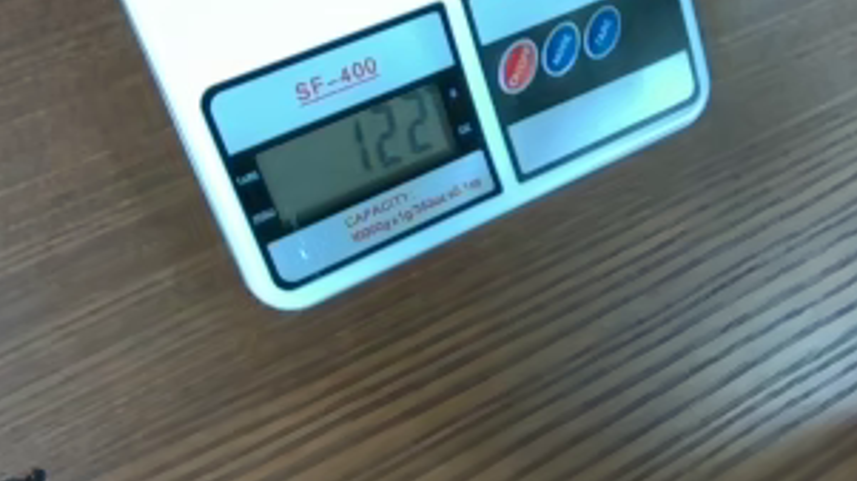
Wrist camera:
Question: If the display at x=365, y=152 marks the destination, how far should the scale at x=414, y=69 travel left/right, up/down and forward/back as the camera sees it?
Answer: 0.013 meters left / 0.022 meters down / 0.001 meters back.

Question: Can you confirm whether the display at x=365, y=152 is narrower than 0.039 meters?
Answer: Yep.

